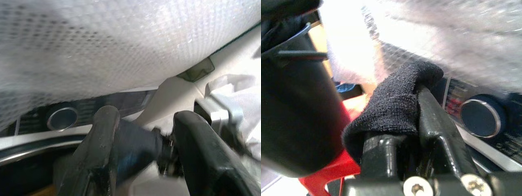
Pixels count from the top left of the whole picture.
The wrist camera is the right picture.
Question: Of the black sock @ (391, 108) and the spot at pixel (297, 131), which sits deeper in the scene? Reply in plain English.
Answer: As for the black sock @ (391, 108) and the spot at pixel (297, 131), the farther away is the spot at pixel (297, 131).

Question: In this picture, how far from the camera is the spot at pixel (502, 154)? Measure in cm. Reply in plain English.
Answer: In this image, the depth of the spot at pixel (502, 154) is roughly 16.9 centimeters.

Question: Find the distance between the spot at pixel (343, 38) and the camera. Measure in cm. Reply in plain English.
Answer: Along the camera's viewing axis, the spot at pixel (343, 38) is 26.7 centimeters out.

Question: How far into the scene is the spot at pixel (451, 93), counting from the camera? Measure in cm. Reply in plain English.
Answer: The spot at pixel (451, 93) has a depth from the camera of 18.3 centimeters.

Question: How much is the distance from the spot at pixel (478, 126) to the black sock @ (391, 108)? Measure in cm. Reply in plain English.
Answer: In the real scene, the spot at pixel (478, 126) and the black sock @ (391, 108) are separated by 14.1 centimeters, point to point.

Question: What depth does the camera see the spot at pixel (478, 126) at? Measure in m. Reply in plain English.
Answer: The camera is separated from the spot at pixel (478, 126) by 0.166 meters.

